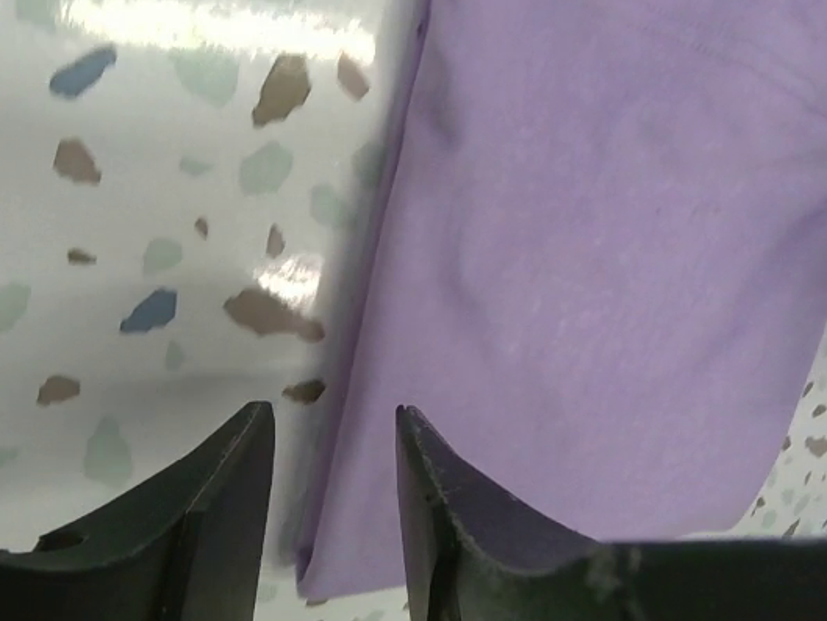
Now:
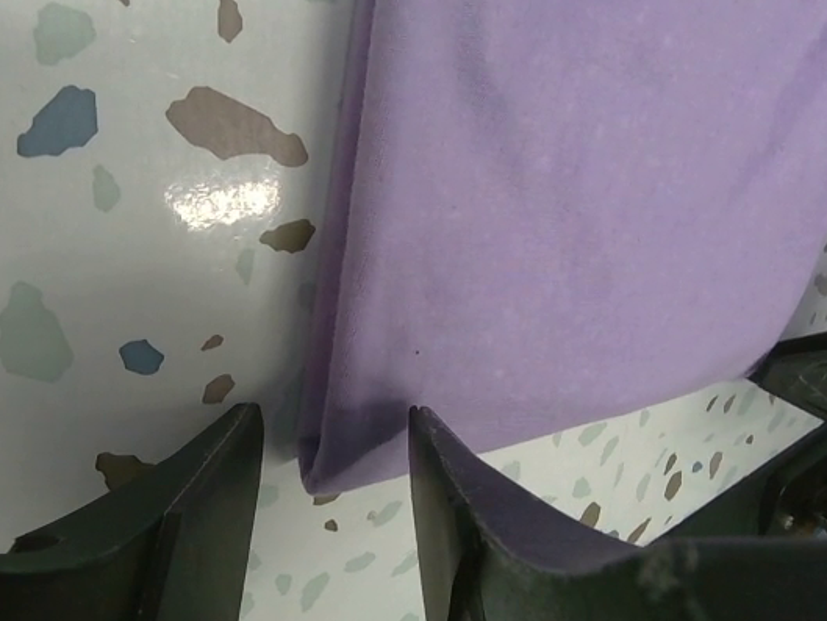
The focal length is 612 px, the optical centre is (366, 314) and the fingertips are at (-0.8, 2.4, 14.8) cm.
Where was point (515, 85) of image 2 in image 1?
[487, 293]
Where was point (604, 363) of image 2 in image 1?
[565, 511]
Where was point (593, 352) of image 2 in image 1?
[554, 501]
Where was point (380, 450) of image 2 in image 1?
[366, 562]
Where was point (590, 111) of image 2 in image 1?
[553, 309]
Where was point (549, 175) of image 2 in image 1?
[517, 358]
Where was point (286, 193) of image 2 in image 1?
[305, 360]
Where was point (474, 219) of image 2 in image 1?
[453, 389]
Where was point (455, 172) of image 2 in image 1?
[434, 356]
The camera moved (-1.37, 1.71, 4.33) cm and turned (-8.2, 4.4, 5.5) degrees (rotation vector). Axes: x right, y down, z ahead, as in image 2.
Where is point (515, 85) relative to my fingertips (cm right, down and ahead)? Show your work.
Same point in image 1: (487, 293)
Lens distortion: small
Without the rotation = (487, 293) rotated by (8.2, -4.4, -5.5) degrees = (434, 196)
Shift in y = 196 - 85 = 111 px
Pixels from centre = 196 - 314 = -118 px
Depth = (focal length * move down - pixels from centre * move ahead) / shift = (612 * 1.71 - (-118) * 4.33) / 111 = (1046.52 - (-510.94)) / 111 = 1557.46 / 111 = 14.0 cm
Right of the camera = (x - centre x) * depth / focal length = (515 - 366) * 14.0 / 612 = 3.4 cm
Down from the camera = (y - centre y) * depth / focal length = (85 - 314) * 14.0 / 612 = -5.2 cm
From the fingertips = (right, down, depth) - fingertips = (3.4, -5.2, 14.0) - (-0.8, 2.4, 14.8) = (4.2, -7.6, -0.8) cm
If I closed now, would that point be between the fingertips? no
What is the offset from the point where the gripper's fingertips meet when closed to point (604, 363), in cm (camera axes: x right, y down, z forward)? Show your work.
Same point in image 1: (565, 511)
Lens distortion: small
Without the rotation = (565, 511) rotated by (8.2, -4.4, -5.5) degrees = (522, 398)
Shift in x = 522 - 604 = -82 px
Pixels from centre = 522 - 366 = 156 px
Depth = (focal length * move right - pixels from centre * move ahead) / shift = (612 * (-1.37) - 156 * 4.33) / (-82) = (-838.44 - 675.48) / (-82) = -1513.92 / (-82) = 18.5 cm
Right of the camera = (x - centre x) * depth / focal length = (604 - 366) * 18.5 / 612 = 7.2 cm
Down from the camera = (y - centre y) * depth / focal length = (363 - 314) * 18.5 / 612 = 1.5 cm
From the fingertips = (right, down, depth) - fingertips = (7.2, 1.5, 18.5) - (-0.8, 2.4, 14.8) = (8.0, -0.9, 3.7) cm
If I closed now, would that point be between the fingertips? no
